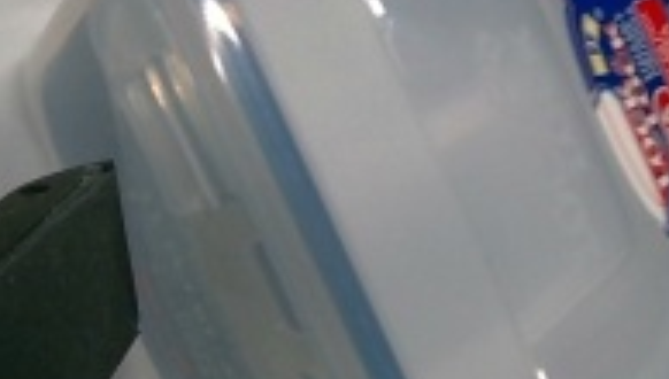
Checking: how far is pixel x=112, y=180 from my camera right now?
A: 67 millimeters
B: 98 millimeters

B

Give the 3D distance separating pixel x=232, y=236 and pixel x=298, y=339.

15 millimeters

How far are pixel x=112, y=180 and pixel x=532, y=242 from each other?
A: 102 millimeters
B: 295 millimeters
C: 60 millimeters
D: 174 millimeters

C

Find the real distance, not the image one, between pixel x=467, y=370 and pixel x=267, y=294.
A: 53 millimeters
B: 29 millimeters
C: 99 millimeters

B

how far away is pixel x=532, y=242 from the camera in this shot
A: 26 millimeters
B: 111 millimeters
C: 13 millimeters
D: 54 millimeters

B

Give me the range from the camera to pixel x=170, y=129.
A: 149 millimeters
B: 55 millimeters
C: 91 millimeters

C

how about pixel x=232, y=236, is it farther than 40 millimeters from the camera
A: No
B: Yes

B

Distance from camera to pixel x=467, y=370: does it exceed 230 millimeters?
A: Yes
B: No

B

